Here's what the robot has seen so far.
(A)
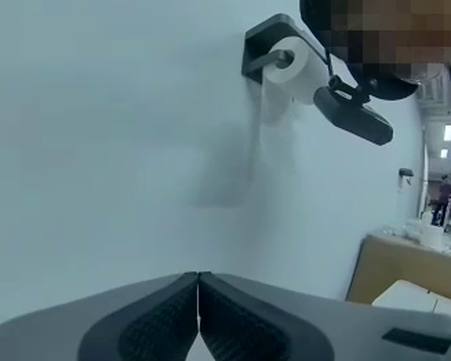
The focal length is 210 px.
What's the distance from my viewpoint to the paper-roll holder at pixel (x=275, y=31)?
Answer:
~32.8 centimeters
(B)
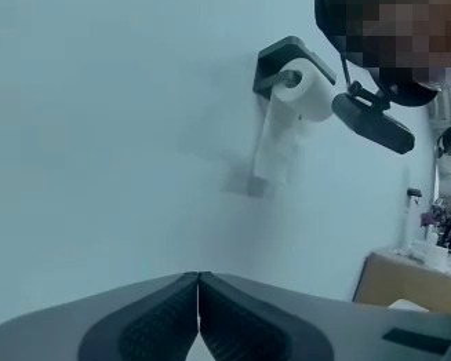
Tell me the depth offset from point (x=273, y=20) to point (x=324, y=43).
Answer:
~13.5 centimeters
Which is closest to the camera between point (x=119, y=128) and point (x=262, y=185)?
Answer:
Point (x=119, y=128)
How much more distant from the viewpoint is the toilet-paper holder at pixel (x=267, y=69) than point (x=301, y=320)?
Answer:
~35.4 centimeters
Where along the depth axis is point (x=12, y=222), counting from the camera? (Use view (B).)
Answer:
~19.6 centimeters
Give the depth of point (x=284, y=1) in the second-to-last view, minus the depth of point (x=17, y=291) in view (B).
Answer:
25.1 centimeters
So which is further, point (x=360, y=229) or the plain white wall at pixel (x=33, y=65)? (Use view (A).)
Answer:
Point (x=360, y=229)
